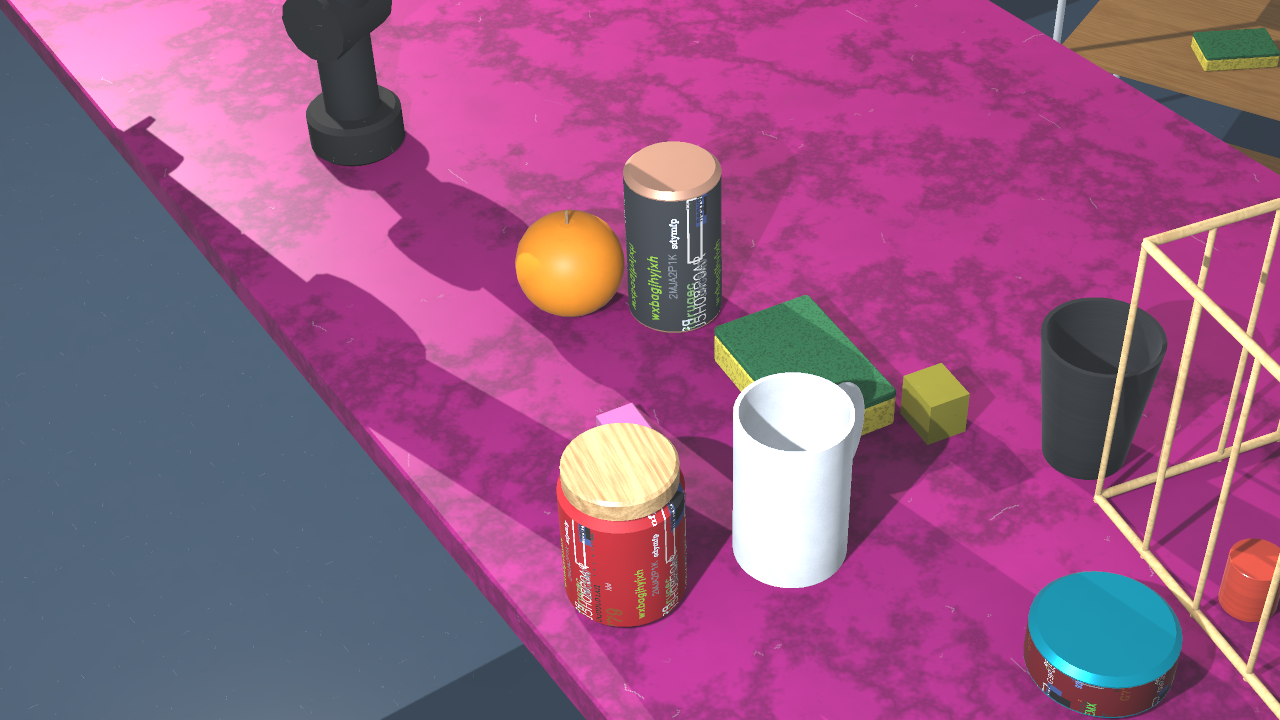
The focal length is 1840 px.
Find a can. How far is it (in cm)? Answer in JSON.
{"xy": [1102, 644], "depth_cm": 102.0}
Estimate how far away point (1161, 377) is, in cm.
123.5
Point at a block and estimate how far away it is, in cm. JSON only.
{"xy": [934, 403], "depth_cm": 117.4}
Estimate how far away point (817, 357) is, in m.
1.216
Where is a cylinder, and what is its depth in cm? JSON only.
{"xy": [1249, 579], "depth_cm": 105.2}
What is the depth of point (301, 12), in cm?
137.0
